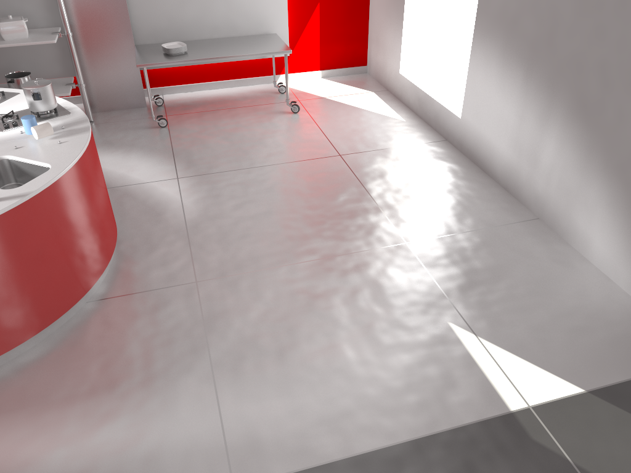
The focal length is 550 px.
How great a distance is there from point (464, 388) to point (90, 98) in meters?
5.06

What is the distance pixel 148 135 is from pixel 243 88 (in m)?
1.58

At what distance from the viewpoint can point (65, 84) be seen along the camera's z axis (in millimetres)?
5635

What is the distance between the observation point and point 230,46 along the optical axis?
5.75 m

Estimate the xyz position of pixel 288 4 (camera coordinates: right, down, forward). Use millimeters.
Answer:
(-320, -2711, 6386)

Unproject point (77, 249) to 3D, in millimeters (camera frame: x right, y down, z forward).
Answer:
(-1404, 78, 3230)

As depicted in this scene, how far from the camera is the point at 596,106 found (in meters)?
3.45

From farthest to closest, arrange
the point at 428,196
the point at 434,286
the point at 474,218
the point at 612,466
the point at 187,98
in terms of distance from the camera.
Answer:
the point at 187,98 > the point at 428,196 > the point at 474,218 > the point at 434,286 > the point at 612,466

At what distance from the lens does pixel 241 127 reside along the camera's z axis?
5.69 metres

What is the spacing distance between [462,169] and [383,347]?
2.33m

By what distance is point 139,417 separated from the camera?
8.94 feet

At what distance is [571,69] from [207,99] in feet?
13.4

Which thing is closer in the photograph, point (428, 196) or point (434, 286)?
point (434, 286)

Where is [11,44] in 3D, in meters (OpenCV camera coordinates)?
(-2.80, -1.77, 5.03)

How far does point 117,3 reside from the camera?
5.55 meters

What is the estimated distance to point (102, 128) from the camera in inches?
225

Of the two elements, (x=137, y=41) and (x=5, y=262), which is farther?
(x=137, y=41)

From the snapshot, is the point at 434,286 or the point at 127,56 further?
the point at 127,56

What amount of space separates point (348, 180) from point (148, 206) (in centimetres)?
168

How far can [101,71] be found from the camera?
586 centimetres

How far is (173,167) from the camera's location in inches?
195

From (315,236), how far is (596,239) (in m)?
1.91

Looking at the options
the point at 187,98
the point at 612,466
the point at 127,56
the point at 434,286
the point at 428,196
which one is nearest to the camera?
the point at 612,466
